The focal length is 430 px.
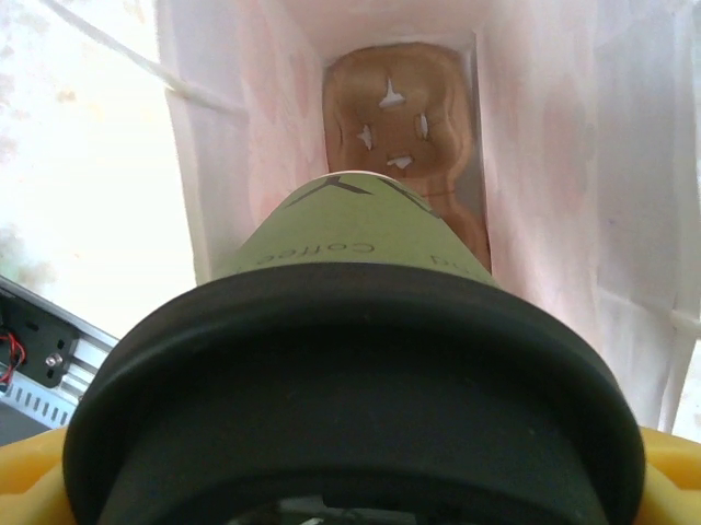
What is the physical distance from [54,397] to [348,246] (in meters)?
0.494

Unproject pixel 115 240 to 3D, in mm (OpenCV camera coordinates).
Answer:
(-222, -26, 404)

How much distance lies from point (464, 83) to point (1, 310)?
474mm

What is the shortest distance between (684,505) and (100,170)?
45.2cm

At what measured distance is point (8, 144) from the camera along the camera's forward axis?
0.404 metres

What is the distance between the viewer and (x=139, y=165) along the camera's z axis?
0.389 m

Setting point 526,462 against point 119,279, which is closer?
point 526,462

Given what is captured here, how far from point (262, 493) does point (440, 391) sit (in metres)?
0.025

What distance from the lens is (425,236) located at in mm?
89

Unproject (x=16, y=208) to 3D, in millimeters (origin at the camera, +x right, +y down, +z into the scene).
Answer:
(-323, -57, 412)

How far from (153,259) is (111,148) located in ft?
0.355

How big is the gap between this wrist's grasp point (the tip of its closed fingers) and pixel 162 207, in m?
0.357

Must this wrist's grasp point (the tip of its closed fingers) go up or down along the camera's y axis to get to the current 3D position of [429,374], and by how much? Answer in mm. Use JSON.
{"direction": "up", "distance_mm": 21}

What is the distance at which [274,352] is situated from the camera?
61mm

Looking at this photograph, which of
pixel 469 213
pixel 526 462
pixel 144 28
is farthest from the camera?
pixel 144 28

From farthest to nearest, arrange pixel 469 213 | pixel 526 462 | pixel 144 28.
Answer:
pixel 144 28, pixel 469 213, pixel 526 462

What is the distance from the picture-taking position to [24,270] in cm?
42.2

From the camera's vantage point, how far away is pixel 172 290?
1.326ft

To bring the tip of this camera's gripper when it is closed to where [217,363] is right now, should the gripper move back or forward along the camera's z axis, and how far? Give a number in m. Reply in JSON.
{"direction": "back", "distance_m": 0.032}

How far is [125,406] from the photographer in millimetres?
63

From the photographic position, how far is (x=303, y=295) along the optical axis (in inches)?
2.19

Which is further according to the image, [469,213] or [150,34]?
[150,34]

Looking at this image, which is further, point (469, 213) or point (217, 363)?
point (469, 213)

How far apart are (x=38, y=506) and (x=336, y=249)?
0.065 metres

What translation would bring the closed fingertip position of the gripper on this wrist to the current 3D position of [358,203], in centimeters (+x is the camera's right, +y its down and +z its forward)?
(0.1, -5.1, 1.1)

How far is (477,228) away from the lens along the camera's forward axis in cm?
31.8

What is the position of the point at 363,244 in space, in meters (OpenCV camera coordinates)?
(0.002, -0.004, 0.079)
